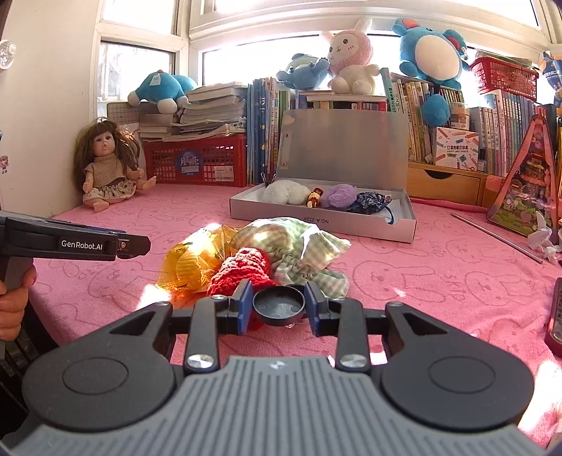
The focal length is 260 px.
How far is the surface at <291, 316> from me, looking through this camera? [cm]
About 12.6cm.

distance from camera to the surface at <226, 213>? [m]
About 0.477m.

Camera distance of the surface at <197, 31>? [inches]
About 31.5in.

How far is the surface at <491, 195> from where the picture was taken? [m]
About 0.482m.

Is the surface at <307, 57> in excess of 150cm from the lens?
Nope.

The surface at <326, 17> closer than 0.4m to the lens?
Nope.

